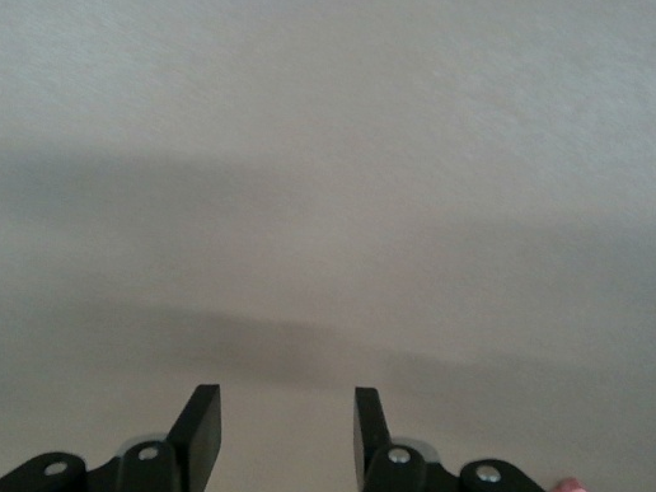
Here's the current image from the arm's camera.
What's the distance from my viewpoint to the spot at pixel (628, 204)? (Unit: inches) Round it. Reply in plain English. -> The camera sees the spot at pixel (628, 204) at a depth of 9 in.
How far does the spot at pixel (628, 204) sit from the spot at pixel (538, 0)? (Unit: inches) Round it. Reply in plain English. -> The vector from the spot at pixel (538, 0) to the spot at pixel (628, 204) has a length of 4 in.
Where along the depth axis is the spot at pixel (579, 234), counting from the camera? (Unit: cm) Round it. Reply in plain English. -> The spot at pixel (579, 234) appears at a camera distance of 22 cm.
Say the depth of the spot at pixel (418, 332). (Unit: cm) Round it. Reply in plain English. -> From the viewpoint of this photo, the spot at pixel (418, 332) is 24 cm away.
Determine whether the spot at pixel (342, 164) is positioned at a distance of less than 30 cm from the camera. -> yes
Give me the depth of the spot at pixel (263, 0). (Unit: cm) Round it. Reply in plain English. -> The camera sees the spot at pixel (263, 0) at a depth of 21 cm.
